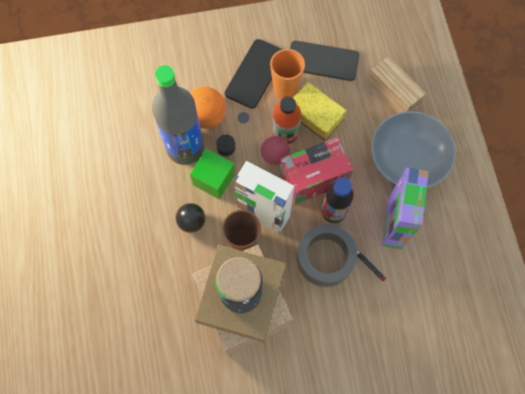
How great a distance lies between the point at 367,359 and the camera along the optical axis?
1.190 meters

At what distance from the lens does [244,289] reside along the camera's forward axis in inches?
38.23

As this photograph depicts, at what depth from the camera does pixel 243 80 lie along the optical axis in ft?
4.448

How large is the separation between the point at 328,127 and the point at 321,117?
24 mm

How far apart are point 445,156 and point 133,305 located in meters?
0.664

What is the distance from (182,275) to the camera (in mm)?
1236

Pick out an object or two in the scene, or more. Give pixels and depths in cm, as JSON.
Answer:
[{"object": "cap", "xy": [225, 145], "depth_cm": 129.3}, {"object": "phone", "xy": [253, 75], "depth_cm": 135.9}]

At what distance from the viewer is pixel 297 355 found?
1.191m

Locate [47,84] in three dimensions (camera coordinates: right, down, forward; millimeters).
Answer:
(-445, -231, 1359)

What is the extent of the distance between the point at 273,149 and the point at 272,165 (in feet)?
0.184

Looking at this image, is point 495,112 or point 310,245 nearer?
point 310,245

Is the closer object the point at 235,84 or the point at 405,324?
the point at 405,324

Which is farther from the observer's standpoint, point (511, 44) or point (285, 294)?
point (511, 44)

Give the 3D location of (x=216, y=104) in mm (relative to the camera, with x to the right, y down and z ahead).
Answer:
(-90, -178, 1270)

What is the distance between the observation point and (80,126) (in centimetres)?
133.0

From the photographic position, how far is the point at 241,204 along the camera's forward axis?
121.2 centimetres

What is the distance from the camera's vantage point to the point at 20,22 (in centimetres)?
231.6

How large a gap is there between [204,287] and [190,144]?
0.925ft
